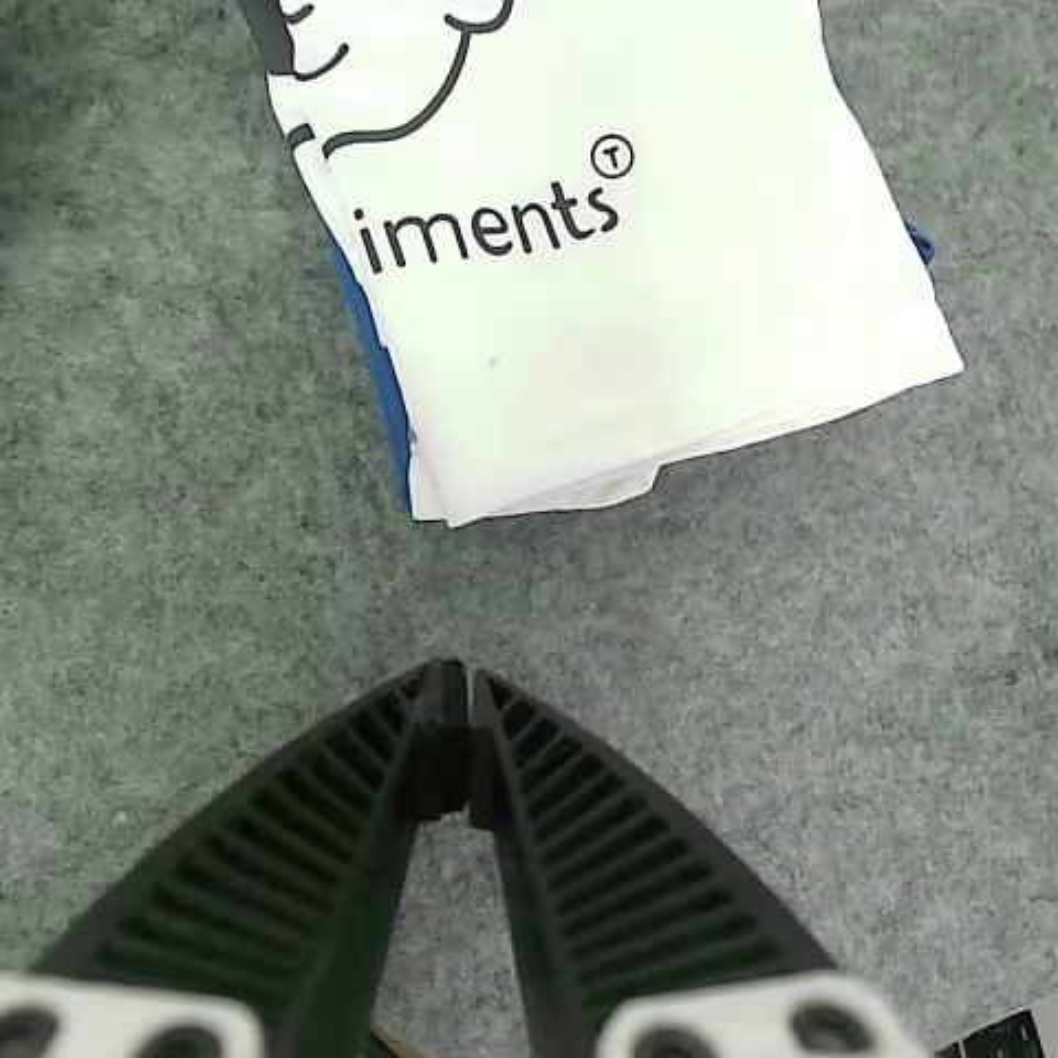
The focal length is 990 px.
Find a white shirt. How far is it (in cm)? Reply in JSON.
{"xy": [622, 241], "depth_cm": 26.8}
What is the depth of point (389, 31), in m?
0.25
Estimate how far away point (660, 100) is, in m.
0.27
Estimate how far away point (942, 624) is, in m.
0.31
